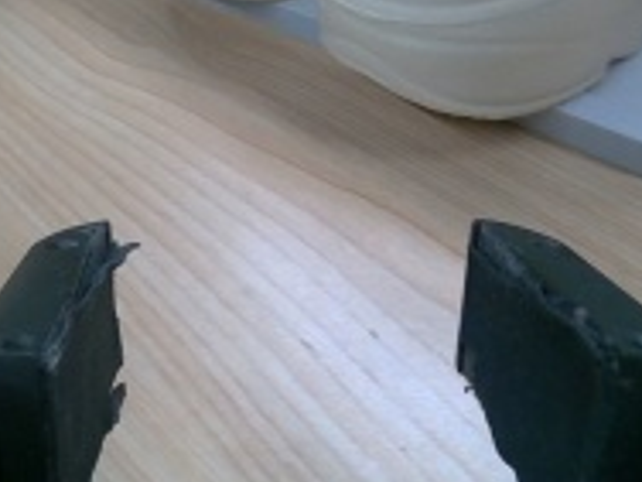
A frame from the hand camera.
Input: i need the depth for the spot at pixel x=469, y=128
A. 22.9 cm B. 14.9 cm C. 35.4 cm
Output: A
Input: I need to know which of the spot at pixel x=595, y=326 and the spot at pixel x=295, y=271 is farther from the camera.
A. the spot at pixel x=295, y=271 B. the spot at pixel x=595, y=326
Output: A
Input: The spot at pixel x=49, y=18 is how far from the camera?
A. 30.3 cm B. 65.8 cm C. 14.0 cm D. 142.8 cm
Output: A
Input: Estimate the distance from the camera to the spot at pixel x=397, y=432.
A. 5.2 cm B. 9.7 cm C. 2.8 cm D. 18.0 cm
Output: D
